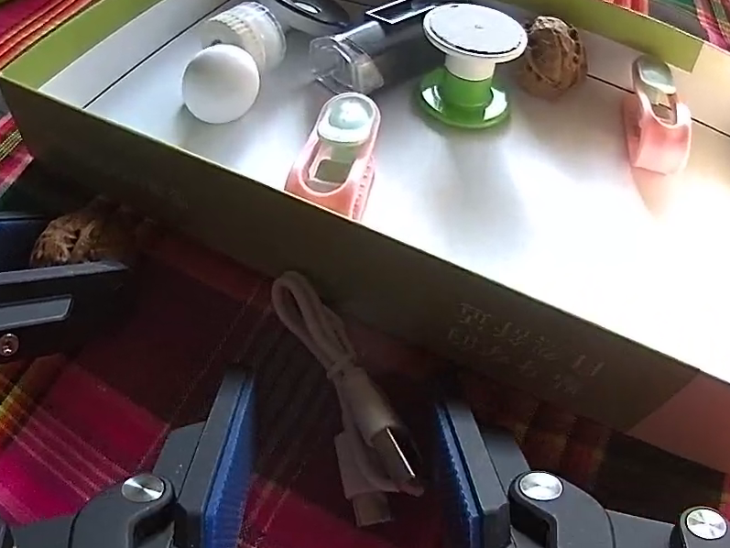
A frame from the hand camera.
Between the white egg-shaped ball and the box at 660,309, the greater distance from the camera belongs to the white egg-shaped ball.
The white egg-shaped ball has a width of 25 mm.
